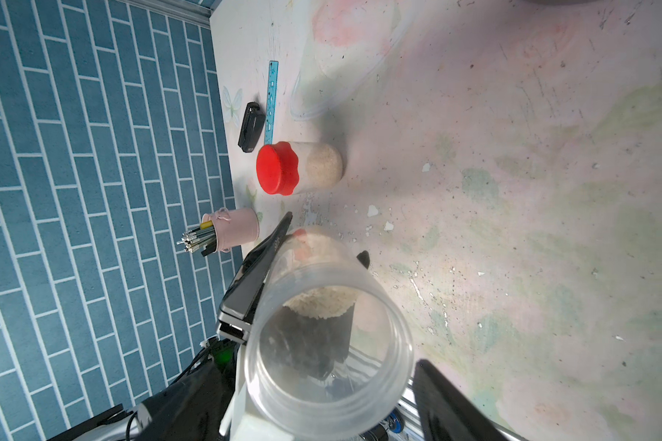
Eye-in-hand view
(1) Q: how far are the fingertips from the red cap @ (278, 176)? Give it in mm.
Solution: Distance is 279 mm.
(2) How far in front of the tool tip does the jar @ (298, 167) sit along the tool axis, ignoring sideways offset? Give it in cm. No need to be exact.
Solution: Something like 29 cm.
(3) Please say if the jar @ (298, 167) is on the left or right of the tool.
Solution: Left, as far as I can tell.
